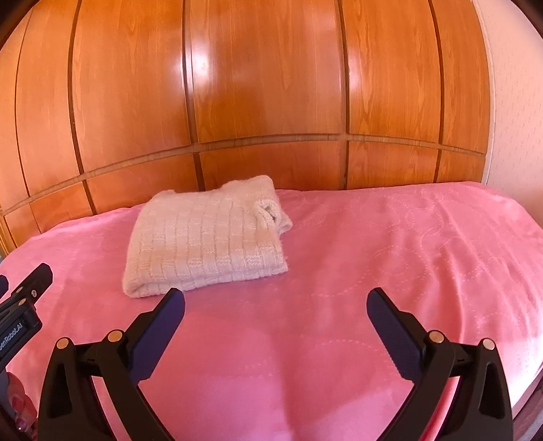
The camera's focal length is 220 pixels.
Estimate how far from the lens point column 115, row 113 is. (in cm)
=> 42.6
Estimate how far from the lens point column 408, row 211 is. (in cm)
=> 41.9
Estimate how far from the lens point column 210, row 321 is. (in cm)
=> 22.0
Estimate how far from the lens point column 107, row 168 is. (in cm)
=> 49.3
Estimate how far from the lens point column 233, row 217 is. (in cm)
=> 30.6
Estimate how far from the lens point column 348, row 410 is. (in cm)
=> 12.2
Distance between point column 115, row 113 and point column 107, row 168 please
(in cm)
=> 16.0
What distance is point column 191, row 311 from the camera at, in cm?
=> 23.2
